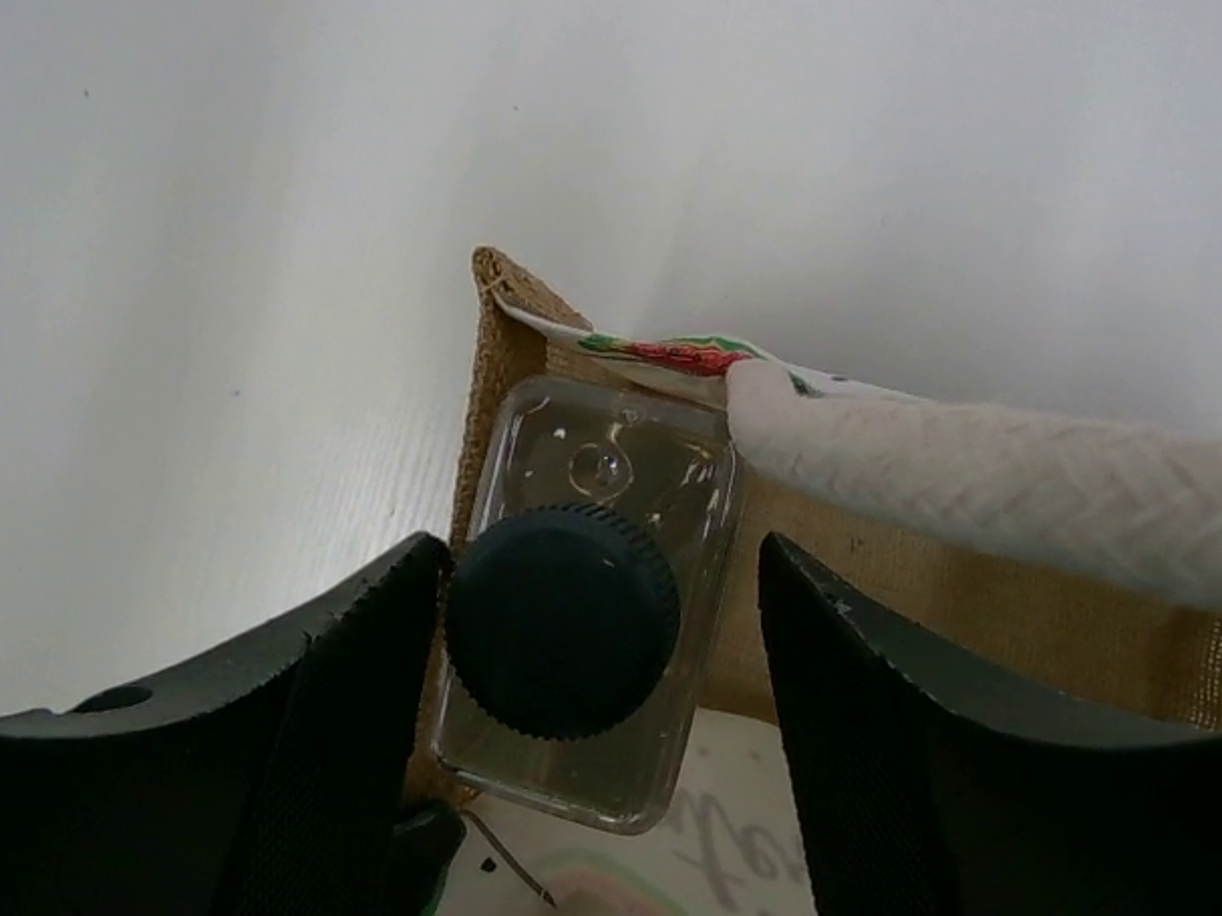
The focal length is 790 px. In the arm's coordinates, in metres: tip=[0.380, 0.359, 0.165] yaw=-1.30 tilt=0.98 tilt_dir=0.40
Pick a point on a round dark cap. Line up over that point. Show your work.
Round dark cap: pixel (562, 621)
Where the gripper would land: (596, 546)
Offset right in the picture ≈ 0.003 m
Offset up in the picture ≈ -0.009 m
Picture right, in the arm's axes = (cos(yaw), sin(yaw)) = (cos(-1.30), sin(-1.30)) = (0.267, -0.964)
Picture up, in the arm's axes = (-sin(yaw), cos(yaw)) = (0.964, 0.267)
Move = offset right * picture right + offset up * picture up = 0.003 * (0.267, -0.964) + (-0.009) * (0.964, 0.267) = (-0.008, -0.005) m
New position = tip + move = (0.380, 0.359) + (-0.008, -0.005) = (0.372, 0.354) m
Length of the move = sqrt((-0.008)^2 + (-0.005)^2) = 0.009 m
Lined up before the move (within 0.02 m)? 0.009 < 0.02, so yes
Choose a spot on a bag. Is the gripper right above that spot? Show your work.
Bag: pixel (500, 383)
Where the gripper would land: (596, 546)
Offset right in the picture ≈ -0.015 m
Offset up in the picture ≈ 0.030 m
Picture right, in the arm's axes = (cos(yaw), sin(yaw)) = (cos(-1.30), sin(-1.30)) = (0.267, -0.964)
Picture up, in the arm's axes = (-sin(yaw), cos(yaw)) = (0.964, 0.267)
Move = offset right * picture right + offset up * picture up = -0.015 * (0.267, -0.964) + 0.030 * (0.964, 0.267) = (0.025, 0.022) m
New position = tip + move = (0.380, 0.359) + (0.025, 0.022) = (0.405, 0.381) m
Length of the move = sqrt(0.025^2 + 0.022^2) = 0.033 m
Lined up (within 0.02 m)? 0.033 >= 0.02, so no
